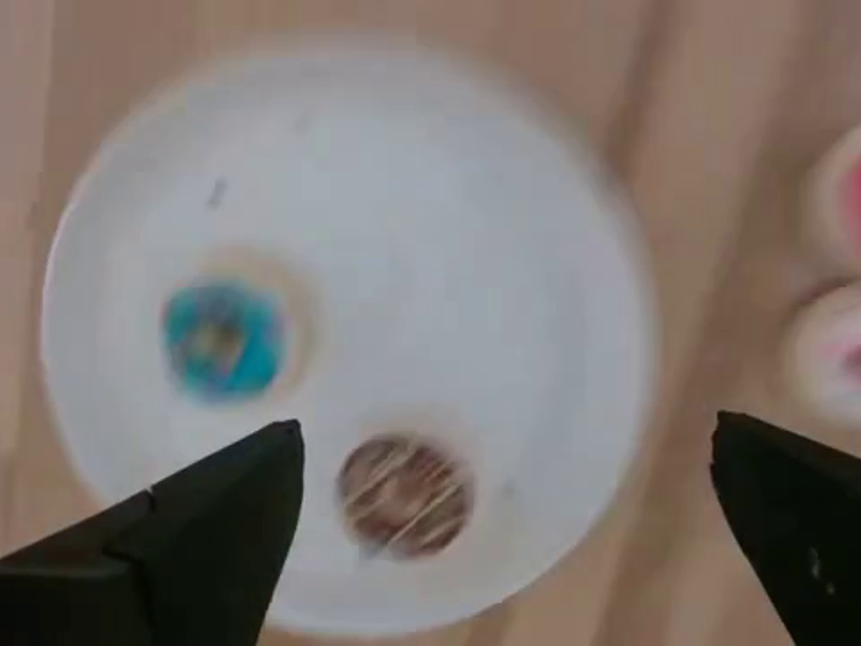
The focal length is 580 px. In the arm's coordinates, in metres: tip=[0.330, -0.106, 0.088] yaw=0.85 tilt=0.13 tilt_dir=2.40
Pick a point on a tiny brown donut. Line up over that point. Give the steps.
Tiny brown donut: pixel (404, 494)
Going straight down, the gripper lands at: (479, 325)
Gap right in the image ~ -0.026 m
Gap up in the image ~ -0.061 m
Image right, in the arm's axes = (cos(yaw), sin(yaw)) = (cos(0.85), sin(0.85)) = (0.660, 0.751)
Image up, in the arm's axes = (-sin(yaw), cos(yaw)) = (-0.751, 0.660)
Move = gap right * image right + gap up * image up = -0.026 * (0.660, 0.751) + (-0.061) * (-0.751, 0.660) = (0.029, -0.060) m
Goal = tip + move = (0.330, -0.106) + (0.029, -0.060) = (0.359, -0.166) m
Length of the move = sqrt(0.029**2 + (-0.060)**2) = 0.067 m
Lined up to begin with (within 0.02 m)? 0.067 >= 0.02, so no
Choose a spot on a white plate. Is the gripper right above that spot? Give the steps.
White plate: pixel (535, 270)
Going straight down, the gripper lands at: (479, 325)
Gap right in the image ~ 0.018 m
Gap up in the image ~ 0.019 m
Image right, in the arm's axes = (cos(yaw), sin(yaw)) = (cos(0.85), sin(0.85)) = (0.660, 0.751)
Image up, in the arm's axes = (-sin(yaw), cos(yaw)) = (-0.751, 0.660)
Move = gap right * image right + gap up * image up = 0.018 * (0.660, 0.751) + 0.019 * (-0.751, 0.660) = (-0.002, 0.026) m
Goal = tip + move = (0.330, -0.106) + (-0.002, 0.026) = (0.328, -0.080) m
Length of the move = sqrt((-0.002)**2 + 0.026**2) = 0.026 m
Lined up (within 0.02 m)? 0.026 >= 0.02, so no
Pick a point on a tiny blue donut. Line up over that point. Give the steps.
Tiny blue donut: pixel (221, 338)
Going straight down, the gripper lands at: (479, 325)
Gap right in the image ~ -0.089 m
Gap up in the image ~ -0.005 m
Image right, in the arm's axes = (cos(yaw), sin(yaw)) = (cos(0.85), sin(0.85)) = (0.660, 0.751)
Image up, in the arm's axes = (-sin(yaw), cos(yaw)) = (-0.751, 0.660)
Move = gap right * image right + gap up * image up = -0.089 * (0.660, 0.751) + (-0.005) * (-0.751, 0.660) = (-0.055, -0.070) m
Goal = tip + move = (0.330, -0.106) + (-0.055, -0.070) = (0.275, -0.176) m
Length of the move = sqrt((-0.055)**2 + (-0.070)**2) = 0.089 m
Lined up to begin with (within 0.02 m)? 0.089 >= 0.02, so no
